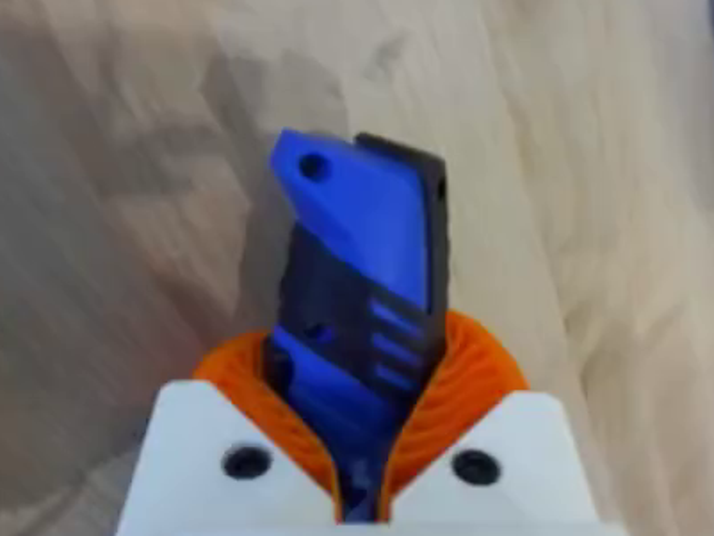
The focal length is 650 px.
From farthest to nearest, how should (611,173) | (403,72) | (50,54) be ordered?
(611,173), (403,72), (50,54)

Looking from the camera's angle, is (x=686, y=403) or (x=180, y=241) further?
(x=686, y=403)

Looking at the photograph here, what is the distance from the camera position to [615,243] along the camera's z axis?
300 millimetres

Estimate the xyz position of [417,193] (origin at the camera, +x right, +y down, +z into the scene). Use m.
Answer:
(0.015, -0.019, 0.166)

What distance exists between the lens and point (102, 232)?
0.161 meters

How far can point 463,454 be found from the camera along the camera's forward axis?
5.13 inches

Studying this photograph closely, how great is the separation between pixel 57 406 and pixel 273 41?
11.1cm

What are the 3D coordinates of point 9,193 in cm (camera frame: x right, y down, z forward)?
(-7.9, -1.7, 14.6)

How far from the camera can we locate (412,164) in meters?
0.167

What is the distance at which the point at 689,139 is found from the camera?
12.52 inches

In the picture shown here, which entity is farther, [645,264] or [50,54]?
[645,264]

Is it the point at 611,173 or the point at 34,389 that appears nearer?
the point at 34,389

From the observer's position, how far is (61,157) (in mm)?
151

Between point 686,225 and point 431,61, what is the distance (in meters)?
0.196

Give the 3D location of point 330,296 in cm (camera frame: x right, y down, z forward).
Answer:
(-0.7, 0.7, 16.8)

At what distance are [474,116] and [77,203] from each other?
0.135 m

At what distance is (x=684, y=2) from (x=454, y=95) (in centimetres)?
14.0

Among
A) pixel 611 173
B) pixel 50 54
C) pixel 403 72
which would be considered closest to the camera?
pixel 50 54

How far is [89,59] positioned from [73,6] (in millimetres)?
12

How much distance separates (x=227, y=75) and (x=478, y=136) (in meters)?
0.098

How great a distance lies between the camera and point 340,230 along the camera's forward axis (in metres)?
0.165

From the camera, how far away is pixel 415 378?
6.60 inches

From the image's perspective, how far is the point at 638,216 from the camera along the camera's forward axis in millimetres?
307
